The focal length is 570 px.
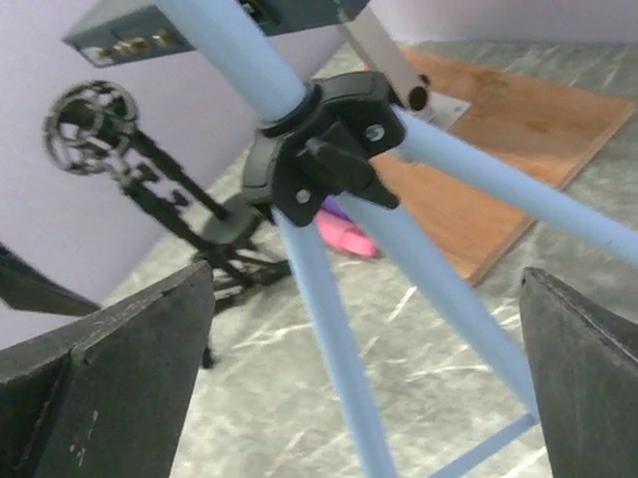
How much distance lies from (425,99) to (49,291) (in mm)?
391

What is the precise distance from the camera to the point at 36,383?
0.266ft

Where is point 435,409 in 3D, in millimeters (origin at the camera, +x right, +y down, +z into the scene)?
(89, 130, 437)

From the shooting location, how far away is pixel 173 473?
0.58 meters

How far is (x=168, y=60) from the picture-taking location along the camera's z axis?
2.856 ft

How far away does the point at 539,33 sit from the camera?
0.63 m

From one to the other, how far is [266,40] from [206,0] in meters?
0.02

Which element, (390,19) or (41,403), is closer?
(41,403)

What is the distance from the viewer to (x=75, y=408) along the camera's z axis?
9.0 centimetres

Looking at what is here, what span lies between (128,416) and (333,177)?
9.9cm

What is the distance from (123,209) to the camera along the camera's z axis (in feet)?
2.97

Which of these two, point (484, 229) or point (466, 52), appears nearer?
point (484, 229)

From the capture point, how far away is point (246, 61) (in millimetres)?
178

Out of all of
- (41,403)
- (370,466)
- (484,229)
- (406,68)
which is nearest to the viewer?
(41,403)

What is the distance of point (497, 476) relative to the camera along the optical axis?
37.8 centimetres

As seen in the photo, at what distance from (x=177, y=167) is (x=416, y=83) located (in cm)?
31.0

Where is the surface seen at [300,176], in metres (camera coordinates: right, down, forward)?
(-0.006, -0.021, 0.188)

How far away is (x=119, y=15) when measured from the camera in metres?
0.46

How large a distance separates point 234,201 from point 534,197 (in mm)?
640

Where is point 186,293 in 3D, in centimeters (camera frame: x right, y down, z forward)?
(-2.9, 1.2, 13.5)

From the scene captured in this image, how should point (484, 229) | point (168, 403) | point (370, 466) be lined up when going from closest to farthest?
point (168, 403), point (370, 466), point (484, 229)

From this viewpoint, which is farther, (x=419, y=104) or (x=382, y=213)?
(x=419, y=104)

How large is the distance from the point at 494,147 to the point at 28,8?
0.63 meters
